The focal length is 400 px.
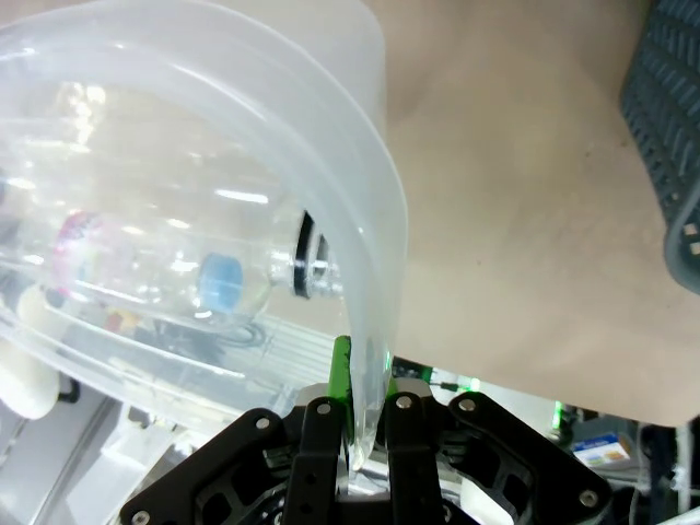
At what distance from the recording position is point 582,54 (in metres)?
0.17

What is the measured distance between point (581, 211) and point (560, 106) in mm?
76

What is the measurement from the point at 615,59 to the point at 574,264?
0.15m

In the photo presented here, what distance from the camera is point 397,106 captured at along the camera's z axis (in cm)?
23.1

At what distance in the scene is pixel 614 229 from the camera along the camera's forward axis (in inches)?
9.21

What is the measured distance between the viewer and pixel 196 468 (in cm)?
8.5

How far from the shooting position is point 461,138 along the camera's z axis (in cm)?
23.3

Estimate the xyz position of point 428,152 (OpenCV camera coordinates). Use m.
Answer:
(0.050, -0.077, 0.247)

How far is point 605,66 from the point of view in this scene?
0.550ft

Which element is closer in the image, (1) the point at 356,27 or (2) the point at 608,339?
(1) the point at 356,27

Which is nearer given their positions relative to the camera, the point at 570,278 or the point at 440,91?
the point at 440,91

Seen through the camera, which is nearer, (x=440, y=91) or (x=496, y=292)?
(x=440, y=91)

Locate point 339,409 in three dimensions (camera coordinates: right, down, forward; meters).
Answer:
(-0.003, 0.040, 0.109)

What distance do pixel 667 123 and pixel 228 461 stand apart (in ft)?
0.65

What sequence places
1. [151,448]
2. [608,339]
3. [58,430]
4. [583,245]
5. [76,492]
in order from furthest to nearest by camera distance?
[58,430], [76,492], [151,448], [608,339], [583,245]

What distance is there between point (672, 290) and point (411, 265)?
0.730ft

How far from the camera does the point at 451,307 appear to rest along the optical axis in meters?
0.34

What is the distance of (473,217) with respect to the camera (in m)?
0.27

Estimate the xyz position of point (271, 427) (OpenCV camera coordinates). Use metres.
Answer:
(-0.022, 0.043, 0.102)

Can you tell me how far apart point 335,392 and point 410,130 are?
0.18 metres

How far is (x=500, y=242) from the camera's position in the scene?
0.28 metres

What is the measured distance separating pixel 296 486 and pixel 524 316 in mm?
288

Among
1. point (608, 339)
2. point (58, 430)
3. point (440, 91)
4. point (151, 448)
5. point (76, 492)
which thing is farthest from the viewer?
point (58, 430)
